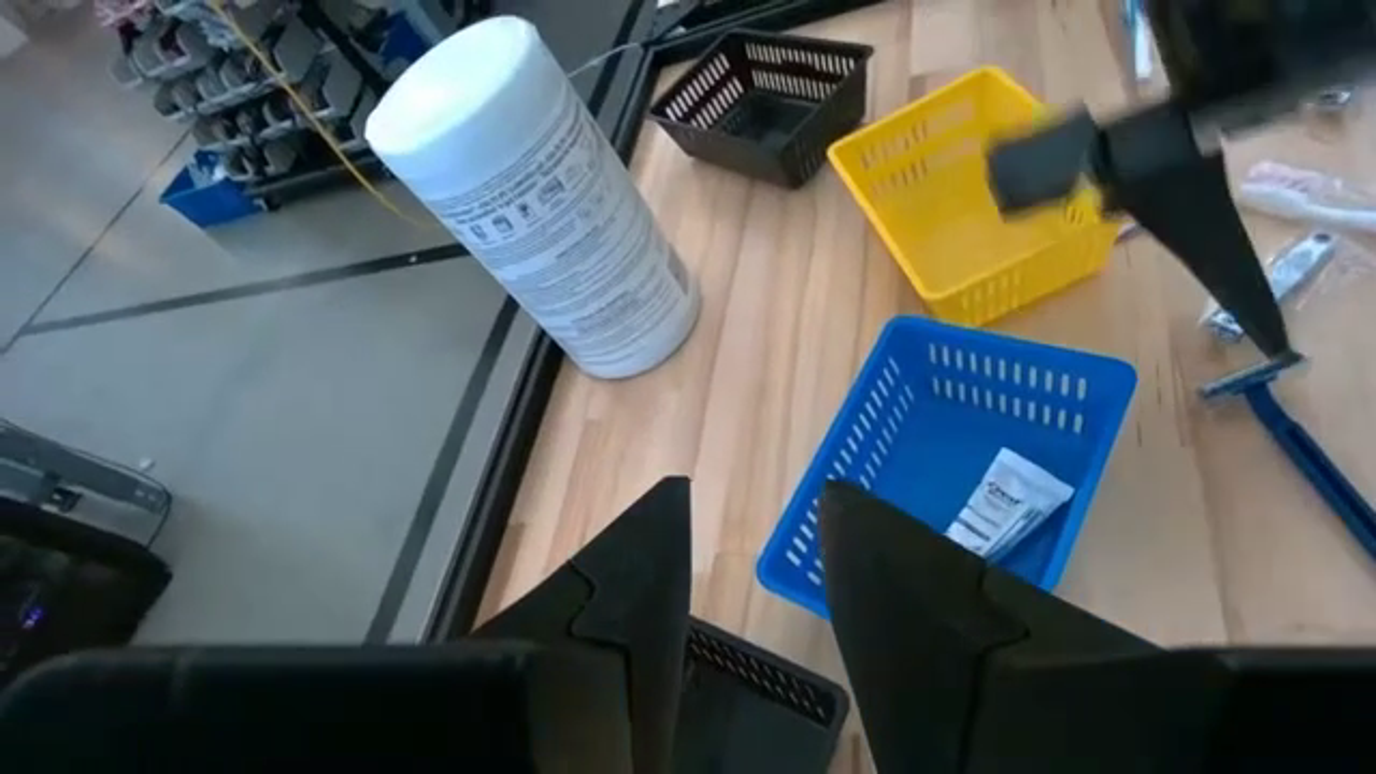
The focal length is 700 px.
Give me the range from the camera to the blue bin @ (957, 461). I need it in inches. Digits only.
14.0
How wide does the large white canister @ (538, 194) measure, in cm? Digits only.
10.0
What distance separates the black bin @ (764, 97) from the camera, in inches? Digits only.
23.5
